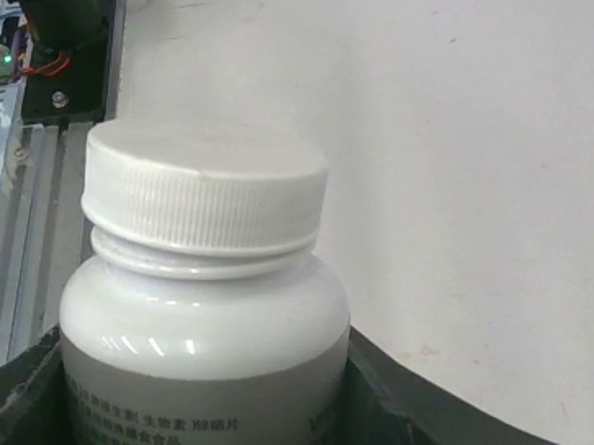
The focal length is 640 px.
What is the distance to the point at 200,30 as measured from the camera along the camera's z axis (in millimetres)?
555

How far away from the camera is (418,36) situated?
0.538 metres

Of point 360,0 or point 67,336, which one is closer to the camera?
point 67,336

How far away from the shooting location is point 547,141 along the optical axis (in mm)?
472

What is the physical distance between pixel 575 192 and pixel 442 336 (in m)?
0.142

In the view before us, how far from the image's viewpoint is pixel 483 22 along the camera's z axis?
0.545 m

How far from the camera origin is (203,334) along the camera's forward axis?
3.57 inches

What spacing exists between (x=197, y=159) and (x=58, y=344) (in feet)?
0.160

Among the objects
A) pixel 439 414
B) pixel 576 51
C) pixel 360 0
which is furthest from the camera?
pixel 360 0

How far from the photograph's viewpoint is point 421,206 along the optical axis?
0.443 metres

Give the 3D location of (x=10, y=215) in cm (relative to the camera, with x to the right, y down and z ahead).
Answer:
(-21.3, -0.6, 45.2)

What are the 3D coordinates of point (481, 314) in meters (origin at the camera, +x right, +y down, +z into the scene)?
(0.110, 0.056, 0.398)

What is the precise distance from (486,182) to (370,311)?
12.8 cm

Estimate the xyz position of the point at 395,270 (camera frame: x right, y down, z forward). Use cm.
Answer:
(6.1, 3.1, 41.6)

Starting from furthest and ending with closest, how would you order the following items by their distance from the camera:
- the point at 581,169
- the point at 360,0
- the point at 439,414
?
the point at 360,0
the point at 581,169
the point at 439,414

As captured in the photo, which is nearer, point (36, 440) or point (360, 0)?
point (36, 440)

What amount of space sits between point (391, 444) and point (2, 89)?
536 millimetres

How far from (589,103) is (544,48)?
2.51 inches

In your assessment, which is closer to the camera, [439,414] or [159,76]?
[439,414]

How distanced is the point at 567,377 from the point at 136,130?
0.342m

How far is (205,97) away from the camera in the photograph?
510 mm

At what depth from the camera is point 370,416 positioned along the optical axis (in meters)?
0.099

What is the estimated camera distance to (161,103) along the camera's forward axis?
19.97 inches
